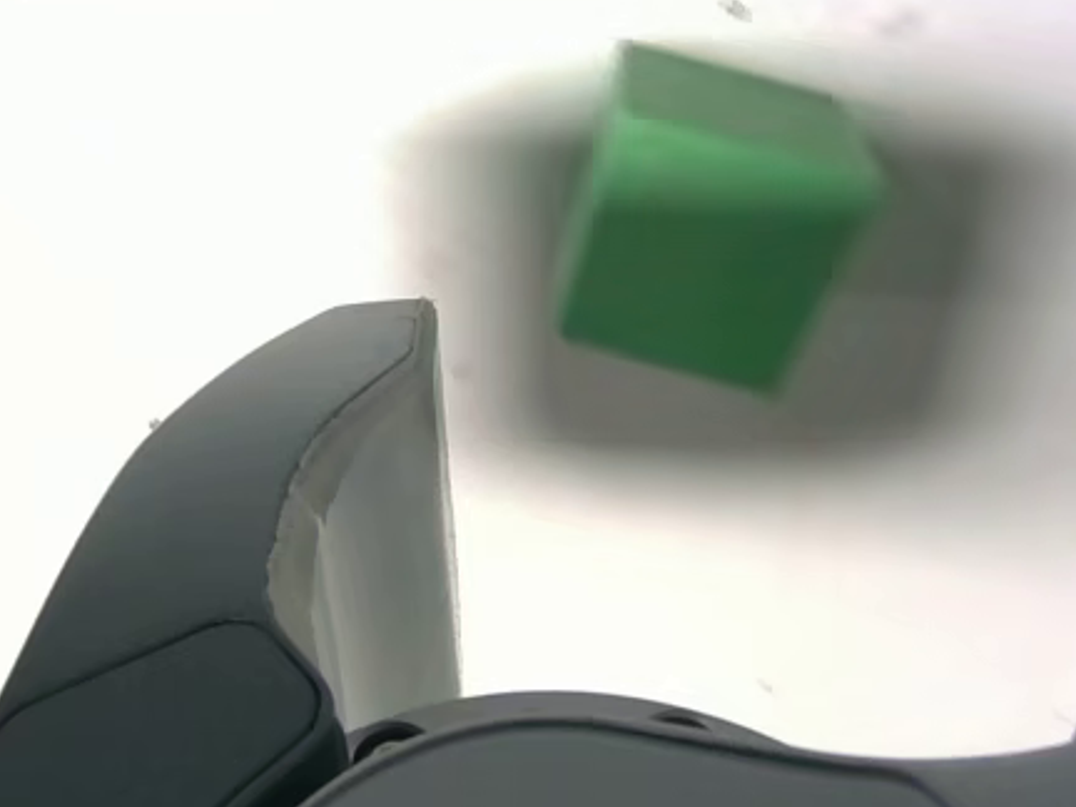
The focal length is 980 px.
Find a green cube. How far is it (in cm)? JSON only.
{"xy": [728, 198], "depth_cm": 14.4}
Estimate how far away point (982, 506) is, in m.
0.214
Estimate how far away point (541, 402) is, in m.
0.219
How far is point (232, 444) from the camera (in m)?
0.093
